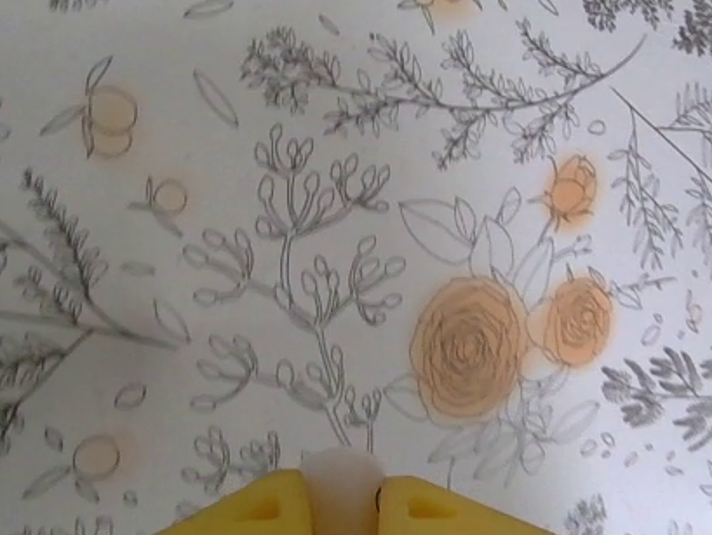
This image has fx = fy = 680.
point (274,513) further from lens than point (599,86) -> no
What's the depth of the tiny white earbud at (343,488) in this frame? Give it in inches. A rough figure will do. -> I'd say 3 inches.
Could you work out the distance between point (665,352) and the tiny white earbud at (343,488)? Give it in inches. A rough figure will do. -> Roughly 7 inches in a straight line.
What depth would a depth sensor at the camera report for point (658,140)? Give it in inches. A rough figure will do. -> Approximately 8 inches.
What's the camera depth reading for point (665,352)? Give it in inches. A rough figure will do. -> It's about 9 inches away.
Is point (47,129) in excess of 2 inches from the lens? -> yes
